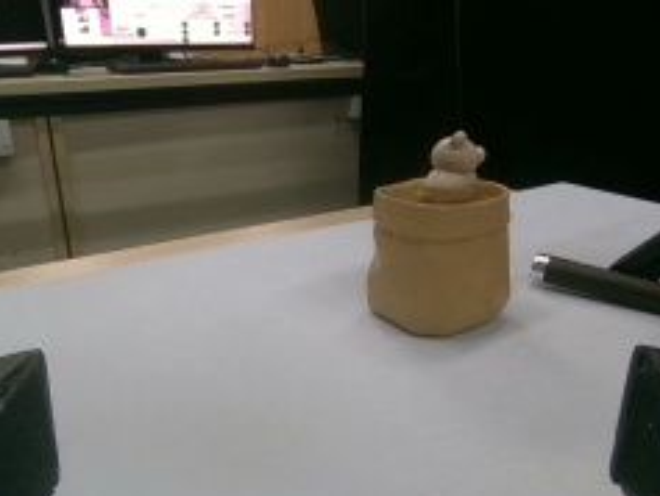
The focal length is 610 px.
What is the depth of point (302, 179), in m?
1.72
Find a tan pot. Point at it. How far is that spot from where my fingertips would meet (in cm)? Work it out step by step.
Where the fingertips would meet: pixel (325, 375), depth ≈ 11.4 cm
Tan pot: pixel (438, 274), depth ≈ 32.8 cm
Ahead = object depth - fingertip depth = 32.8 - 11.4 = 21.4 cm
Right of the fingertips ≈ 8.0 cm
Down from the fingertips ≈ -4.1 cm
Straight-line distance = sqrt(ahead^2 + right^2 + down^2) = sqrt(21.4^2 + 8.0^2 + (-4.1)^2) = 23.2 cm
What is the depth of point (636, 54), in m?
1.04
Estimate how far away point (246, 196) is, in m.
1.66
